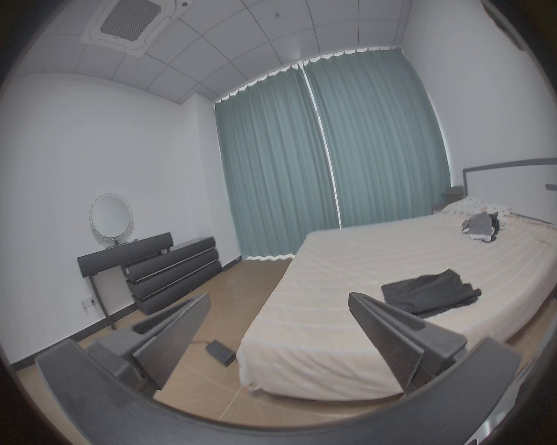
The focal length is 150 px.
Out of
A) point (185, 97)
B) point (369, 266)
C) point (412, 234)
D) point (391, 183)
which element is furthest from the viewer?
point (185, 97)

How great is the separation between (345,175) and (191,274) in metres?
2.316

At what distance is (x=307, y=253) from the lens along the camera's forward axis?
3.454 ft

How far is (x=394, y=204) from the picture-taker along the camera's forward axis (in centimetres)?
163.3

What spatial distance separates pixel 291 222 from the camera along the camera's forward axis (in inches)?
84.96

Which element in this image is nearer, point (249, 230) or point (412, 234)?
point (412, 234)

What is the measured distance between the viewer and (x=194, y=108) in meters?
1.868

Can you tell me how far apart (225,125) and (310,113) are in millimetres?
1447

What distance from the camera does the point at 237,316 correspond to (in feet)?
3.587

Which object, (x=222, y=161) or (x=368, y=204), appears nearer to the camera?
(x=368, y=204)

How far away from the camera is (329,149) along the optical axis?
1.784 m

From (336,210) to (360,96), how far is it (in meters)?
1.619

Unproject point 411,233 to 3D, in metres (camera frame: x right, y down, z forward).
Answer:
(1.007, 0.086, 0.901)

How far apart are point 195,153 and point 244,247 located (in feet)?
5.552

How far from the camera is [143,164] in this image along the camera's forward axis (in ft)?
4.848

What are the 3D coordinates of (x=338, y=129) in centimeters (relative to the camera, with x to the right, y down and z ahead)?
(78.8, -121.5, 169.2)

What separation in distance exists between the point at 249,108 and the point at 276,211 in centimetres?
173.2

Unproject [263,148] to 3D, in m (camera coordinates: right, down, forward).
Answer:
(-0.215, -1.098, 2.094)

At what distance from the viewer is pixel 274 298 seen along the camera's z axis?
566 millimetres

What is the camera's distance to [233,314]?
112.5cm

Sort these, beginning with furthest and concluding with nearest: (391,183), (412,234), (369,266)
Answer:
(391,183), (412,234), (369,266)

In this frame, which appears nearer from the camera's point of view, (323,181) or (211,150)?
(323,181)

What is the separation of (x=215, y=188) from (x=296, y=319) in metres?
2.192
